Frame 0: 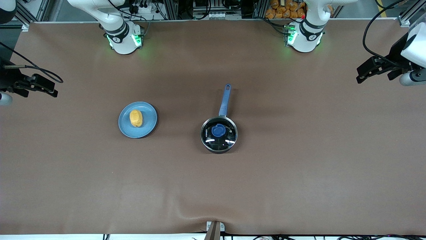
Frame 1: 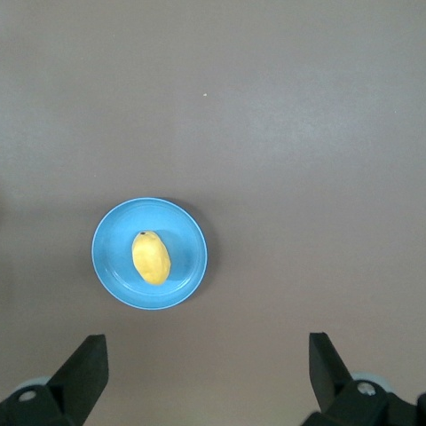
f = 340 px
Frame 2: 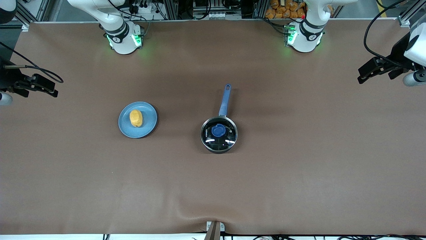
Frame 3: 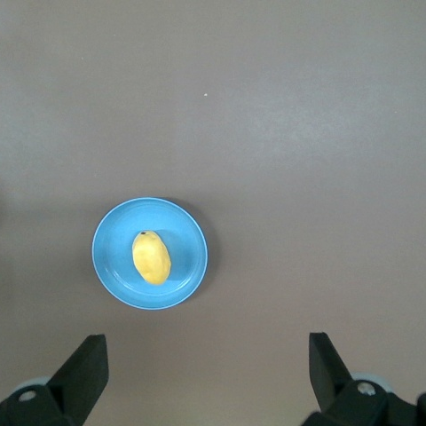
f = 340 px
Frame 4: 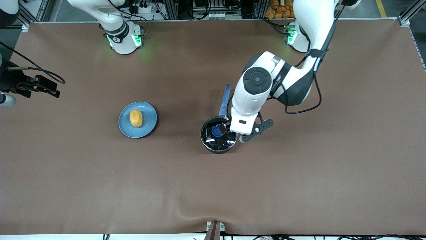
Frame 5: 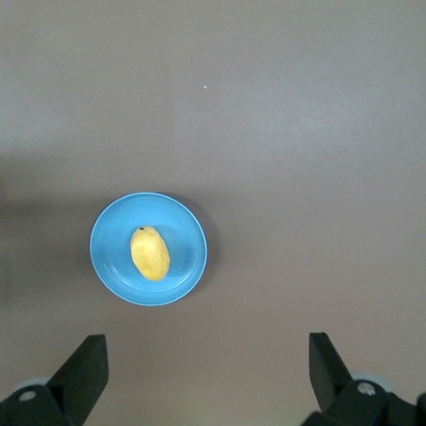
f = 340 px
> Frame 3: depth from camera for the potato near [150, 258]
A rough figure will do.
535 mm
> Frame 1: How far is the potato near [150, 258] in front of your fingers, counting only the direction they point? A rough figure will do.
369 mm
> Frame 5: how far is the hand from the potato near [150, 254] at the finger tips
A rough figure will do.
380 mm
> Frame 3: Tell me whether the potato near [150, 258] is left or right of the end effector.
Left
